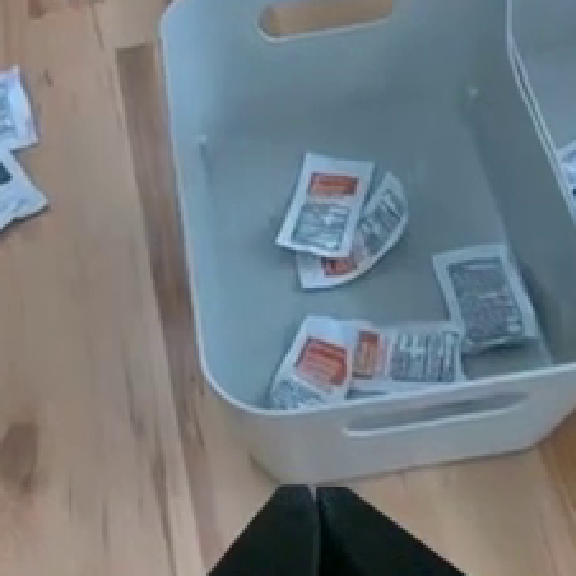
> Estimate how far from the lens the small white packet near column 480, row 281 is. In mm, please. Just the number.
338
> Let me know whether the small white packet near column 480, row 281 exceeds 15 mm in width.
Yes
